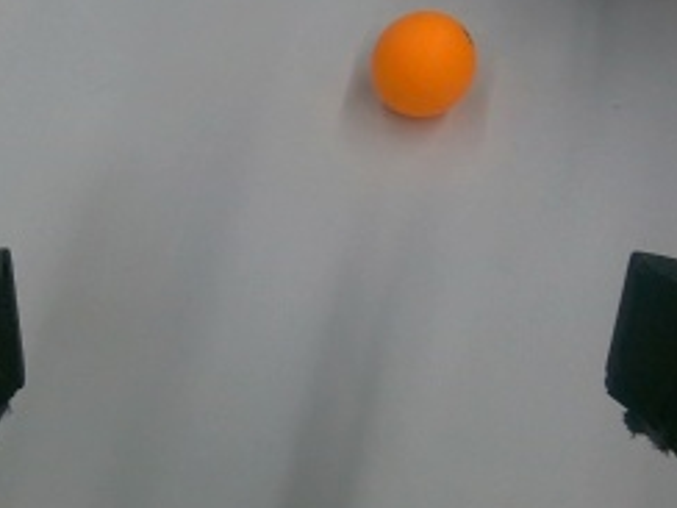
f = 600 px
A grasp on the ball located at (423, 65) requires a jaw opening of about four centimetres.
